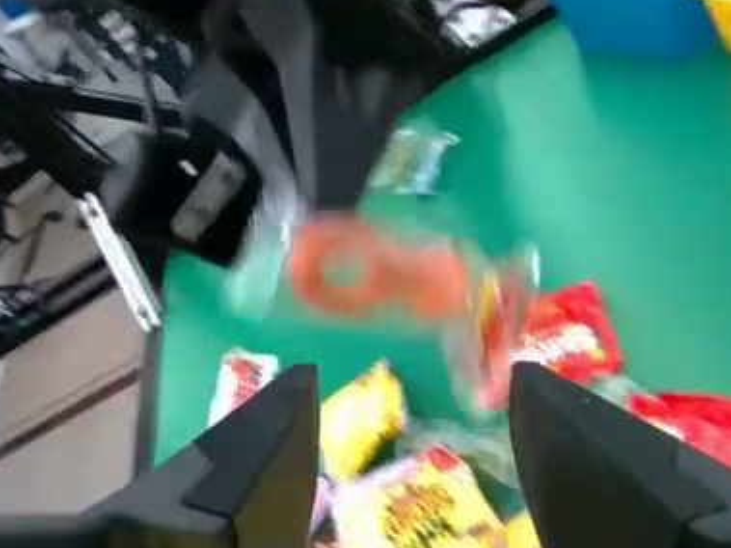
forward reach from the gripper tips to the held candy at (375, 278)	2.0 inches
